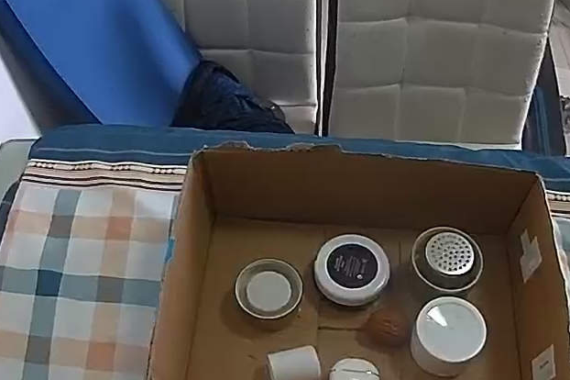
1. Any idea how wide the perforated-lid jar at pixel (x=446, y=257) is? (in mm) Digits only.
68
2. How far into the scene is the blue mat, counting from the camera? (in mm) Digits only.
758
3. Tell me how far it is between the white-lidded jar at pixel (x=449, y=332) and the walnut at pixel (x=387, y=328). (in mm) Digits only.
60
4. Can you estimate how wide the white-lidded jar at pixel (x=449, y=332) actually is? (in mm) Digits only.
77
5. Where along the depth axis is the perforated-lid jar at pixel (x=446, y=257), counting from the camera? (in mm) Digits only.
526
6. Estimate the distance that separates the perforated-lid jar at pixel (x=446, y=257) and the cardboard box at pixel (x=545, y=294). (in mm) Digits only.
101
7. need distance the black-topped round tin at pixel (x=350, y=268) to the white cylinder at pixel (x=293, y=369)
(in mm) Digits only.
119
